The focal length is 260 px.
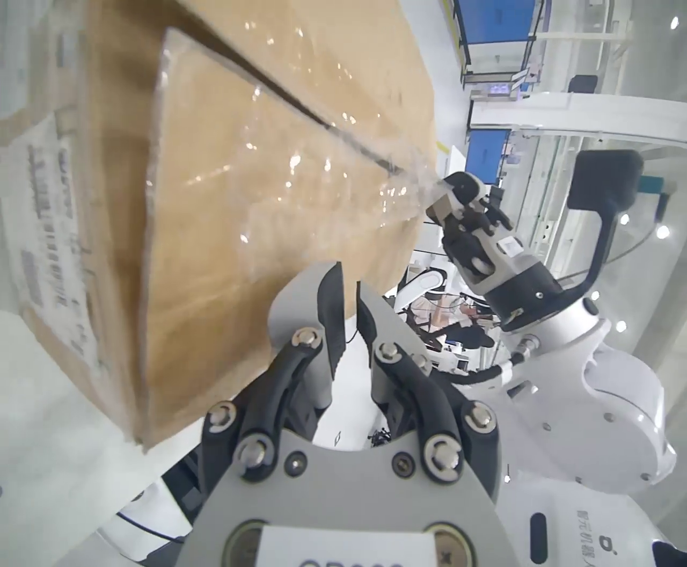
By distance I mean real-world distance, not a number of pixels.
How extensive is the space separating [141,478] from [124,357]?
28.8 cm

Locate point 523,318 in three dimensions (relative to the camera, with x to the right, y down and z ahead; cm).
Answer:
(14.2, 2.8, 20.7)

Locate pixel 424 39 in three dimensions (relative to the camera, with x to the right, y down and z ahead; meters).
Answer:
(0.740, -2.475, 2.448)

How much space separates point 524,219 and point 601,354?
7.156m

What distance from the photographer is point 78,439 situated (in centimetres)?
19.0

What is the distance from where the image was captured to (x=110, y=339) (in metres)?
0.073

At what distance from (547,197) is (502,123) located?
1.994 meters

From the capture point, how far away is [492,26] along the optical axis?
3.196m

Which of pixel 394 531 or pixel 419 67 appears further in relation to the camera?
pixel 419 67

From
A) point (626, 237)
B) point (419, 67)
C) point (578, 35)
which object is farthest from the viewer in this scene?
point (626, 237)

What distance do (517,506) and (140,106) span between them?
57.3cm

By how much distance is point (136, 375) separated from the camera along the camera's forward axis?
0.250 feet

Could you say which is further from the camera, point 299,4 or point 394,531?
point 299,4

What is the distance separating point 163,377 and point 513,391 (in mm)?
244

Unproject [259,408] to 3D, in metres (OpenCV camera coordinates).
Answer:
(-0.025, 0.034, 0.068)

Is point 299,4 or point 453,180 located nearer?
point 299,4

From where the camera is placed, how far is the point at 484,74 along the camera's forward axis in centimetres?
434.3

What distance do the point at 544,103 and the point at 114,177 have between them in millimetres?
6637

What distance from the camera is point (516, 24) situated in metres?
3.050

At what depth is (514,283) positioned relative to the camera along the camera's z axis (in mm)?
207

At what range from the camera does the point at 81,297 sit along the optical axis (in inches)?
2.98

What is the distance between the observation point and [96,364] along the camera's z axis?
82 mm

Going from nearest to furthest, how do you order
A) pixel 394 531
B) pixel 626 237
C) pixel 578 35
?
1. pixel 394 531
2. pixel 578 35
3. pixel 626 237
